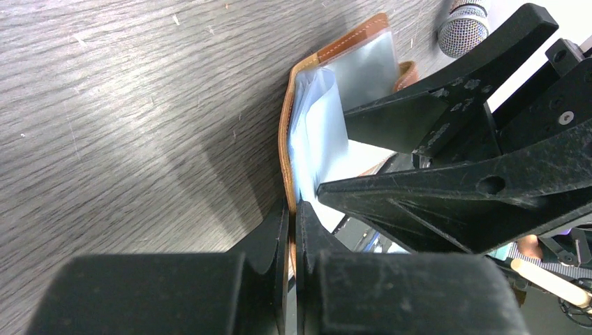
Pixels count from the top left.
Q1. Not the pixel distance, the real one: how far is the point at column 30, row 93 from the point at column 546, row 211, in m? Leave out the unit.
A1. 0.180

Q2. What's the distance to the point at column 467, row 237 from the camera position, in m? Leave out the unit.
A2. 0.147

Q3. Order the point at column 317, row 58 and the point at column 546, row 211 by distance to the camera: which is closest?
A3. point at column 546, row 211

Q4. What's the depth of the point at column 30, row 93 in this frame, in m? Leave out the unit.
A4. 0.087

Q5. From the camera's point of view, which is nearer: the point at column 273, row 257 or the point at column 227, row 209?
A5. point at column 273, row 257

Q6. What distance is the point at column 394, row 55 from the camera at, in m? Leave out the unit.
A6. 0.187

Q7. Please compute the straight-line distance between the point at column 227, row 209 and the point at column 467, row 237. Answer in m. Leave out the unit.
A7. 0.120

